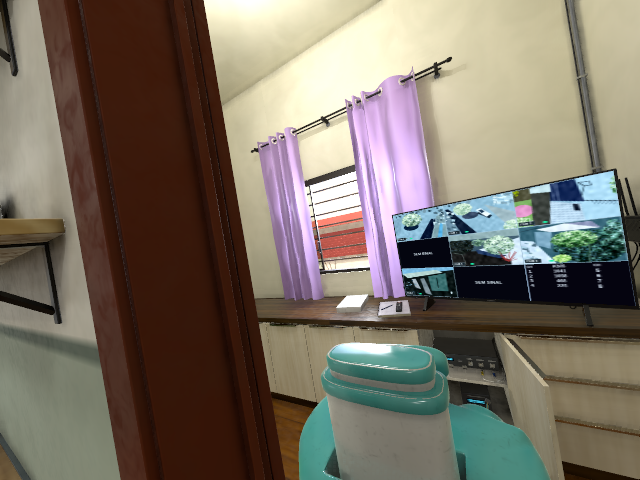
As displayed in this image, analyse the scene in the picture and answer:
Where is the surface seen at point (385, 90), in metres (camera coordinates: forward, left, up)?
(1.848, -0.512, 1.170)

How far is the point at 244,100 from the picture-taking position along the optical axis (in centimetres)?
275.6

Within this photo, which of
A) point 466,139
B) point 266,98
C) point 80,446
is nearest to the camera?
point 80,446

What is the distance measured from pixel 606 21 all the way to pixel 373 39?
1404 mm

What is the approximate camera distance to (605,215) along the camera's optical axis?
1.062 m

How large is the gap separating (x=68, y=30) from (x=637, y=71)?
6.347 feet

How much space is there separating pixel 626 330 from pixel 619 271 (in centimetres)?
25.3

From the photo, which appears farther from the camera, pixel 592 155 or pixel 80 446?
pixel 592 155

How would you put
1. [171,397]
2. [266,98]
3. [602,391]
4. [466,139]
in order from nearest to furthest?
[171,397], [602,391], [466,139], [266,98]

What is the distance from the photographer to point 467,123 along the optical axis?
1718 mm

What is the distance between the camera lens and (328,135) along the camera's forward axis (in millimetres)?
2268

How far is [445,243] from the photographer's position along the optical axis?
5.030ft

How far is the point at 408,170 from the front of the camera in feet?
5.947

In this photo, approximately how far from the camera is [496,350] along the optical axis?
1629 millimetres

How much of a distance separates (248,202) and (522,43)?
8.813 feet

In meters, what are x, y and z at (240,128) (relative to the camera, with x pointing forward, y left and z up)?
(2.825, 0.951, 1.334)

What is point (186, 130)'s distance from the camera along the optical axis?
12.61 inches

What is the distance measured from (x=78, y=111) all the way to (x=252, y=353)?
0.357 meters

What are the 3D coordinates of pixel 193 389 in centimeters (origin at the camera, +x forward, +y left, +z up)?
(28.0, 15.0, -17.7)

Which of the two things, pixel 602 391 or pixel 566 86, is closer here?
pixel 602 391

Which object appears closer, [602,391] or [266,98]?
[602,391]

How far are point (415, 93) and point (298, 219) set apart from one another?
1.456m

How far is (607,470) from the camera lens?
108.9 centimetres
